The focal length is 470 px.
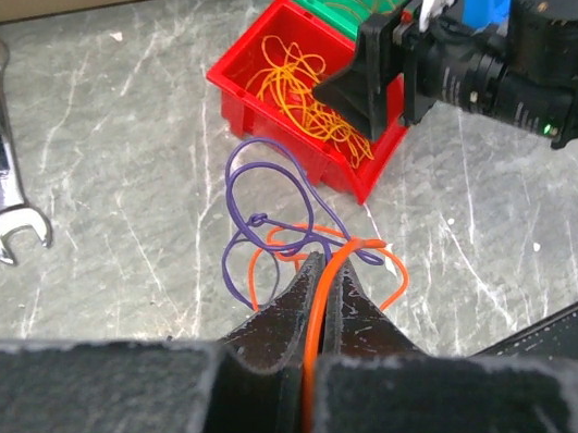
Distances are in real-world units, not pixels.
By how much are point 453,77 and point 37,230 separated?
0.36 m

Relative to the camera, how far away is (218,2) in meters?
0.53

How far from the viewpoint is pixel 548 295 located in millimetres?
482

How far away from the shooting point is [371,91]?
0.33 m

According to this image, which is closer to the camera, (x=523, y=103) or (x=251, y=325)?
(x=251, y=325)

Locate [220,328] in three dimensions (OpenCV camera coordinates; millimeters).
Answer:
(-59, 99, 432)

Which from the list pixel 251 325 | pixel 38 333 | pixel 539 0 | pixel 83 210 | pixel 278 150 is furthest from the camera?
pixel 278 150

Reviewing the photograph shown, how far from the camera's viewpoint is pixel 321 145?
411 mm

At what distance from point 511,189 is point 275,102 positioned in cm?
28.4

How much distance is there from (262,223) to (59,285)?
0.18m

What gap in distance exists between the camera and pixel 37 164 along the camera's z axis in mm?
454

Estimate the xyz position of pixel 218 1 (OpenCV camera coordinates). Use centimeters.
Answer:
(-7.8, -24.1, 53.4)

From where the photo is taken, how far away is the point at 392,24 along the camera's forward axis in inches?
11.59

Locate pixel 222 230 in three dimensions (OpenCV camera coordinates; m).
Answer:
(-0.061, 0.013, 0.458)

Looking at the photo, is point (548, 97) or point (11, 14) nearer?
point (548, 97)

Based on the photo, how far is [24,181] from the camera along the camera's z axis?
1.472ft

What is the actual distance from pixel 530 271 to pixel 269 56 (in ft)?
1.20

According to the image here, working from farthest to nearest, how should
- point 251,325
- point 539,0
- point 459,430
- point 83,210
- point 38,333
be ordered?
point 83,210
point 38,333
point 539,0
point 251,325
point 459,430

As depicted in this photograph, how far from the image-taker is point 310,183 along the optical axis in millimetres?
477

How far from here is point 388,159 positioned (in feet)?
1.52

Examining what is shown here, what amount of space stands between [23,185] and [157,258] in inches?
5.24

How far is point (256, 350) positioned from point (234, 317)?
0.37 m

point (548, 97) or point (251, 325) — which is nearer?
point (251, 325)
